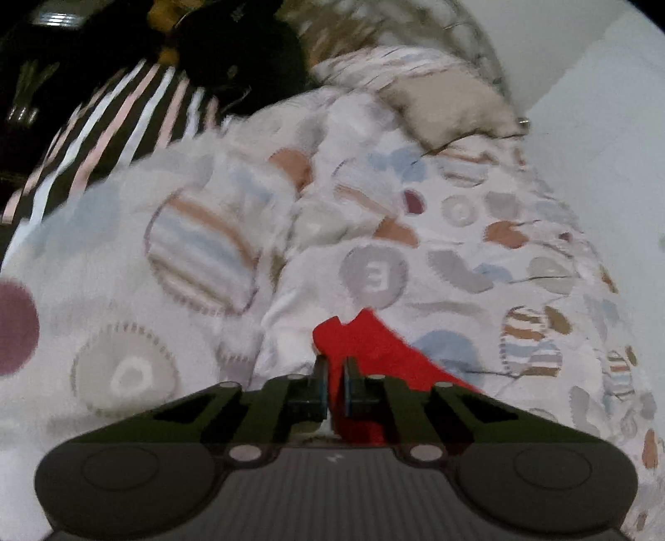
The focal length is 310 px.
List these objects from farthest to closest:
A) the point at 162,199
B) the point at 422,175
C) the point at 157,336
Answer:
the point at 422,175 > the point at 162,199 > the point at 157,336

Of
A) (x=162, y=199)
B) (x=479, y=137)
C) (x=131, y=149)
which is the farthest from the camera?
(x=479, y=137)

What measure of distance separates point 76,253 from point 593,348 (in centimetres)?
43.5

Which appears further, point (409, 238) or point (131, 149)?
point (409, 238)

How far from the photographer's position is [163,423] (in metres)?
0.07

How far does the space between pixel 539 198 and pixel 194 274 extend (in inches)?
21.02

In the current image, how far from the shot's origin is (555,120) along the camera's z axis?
1097 millimetres

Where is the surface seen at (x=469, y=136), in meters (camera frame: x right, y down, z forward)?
(0.218, -0.249, 0.428)

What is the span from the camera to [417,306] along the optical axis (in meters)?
0.24

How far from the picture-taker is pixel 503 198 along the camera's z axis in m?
0.38

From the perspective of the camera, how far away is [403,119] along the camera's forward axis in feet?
1.34

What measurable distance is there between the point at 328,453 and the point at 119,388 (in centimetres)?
9.0

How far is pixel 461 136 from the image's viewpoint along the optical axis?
41.8 cm

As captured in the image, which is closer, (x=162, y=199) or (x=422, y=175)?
(x=162, y=199)

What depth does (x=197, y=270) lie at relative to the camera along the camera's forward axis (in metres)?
0.15

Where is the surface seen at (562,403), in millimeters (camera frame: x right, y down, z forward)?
(181, 92, 184)

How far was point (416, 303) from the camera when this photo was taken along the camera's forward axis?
0.24m

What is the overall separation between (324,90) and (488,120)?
30.0cm

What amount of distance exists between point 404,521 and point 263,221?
0.692 feet

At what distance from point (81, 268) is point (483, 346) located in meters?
0.26

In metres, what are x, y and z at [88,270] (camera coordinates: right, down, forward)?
(-0.118, -0.009, 0.112)

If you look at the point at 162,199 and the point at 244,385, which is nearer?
the point at 244,385

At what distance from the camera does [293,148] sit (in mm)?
305
